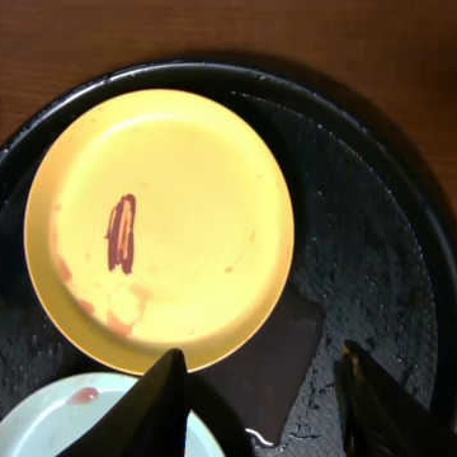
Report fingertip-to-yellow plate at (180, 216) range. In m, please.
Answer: The fingertips are 0.195 m from the yellow plate at (180, 216).
